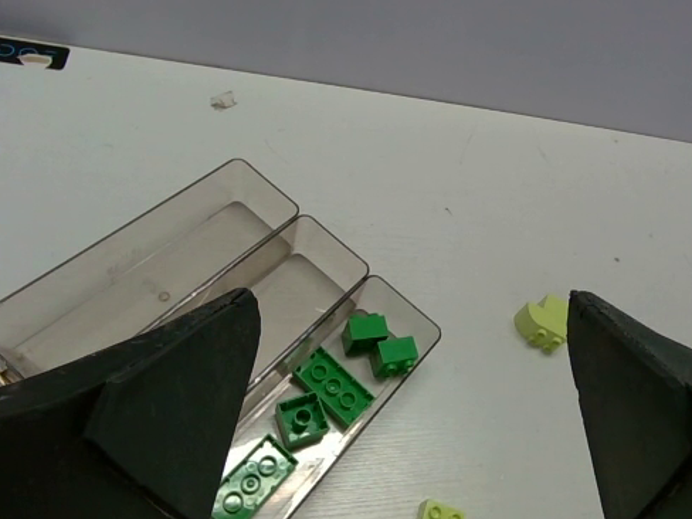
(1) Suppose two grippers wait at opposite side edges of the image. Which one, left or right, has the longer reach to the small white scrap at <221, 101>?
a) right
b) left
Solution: a) right
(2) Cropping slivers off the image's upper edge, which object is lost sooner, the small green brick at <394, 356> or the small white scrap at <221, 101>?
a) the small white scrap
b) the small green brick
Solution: a) the small white scrap
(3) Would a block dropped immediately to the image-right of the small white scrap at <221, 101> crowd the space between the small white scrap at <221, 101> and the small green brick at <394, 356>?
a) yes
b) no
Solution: a) yes
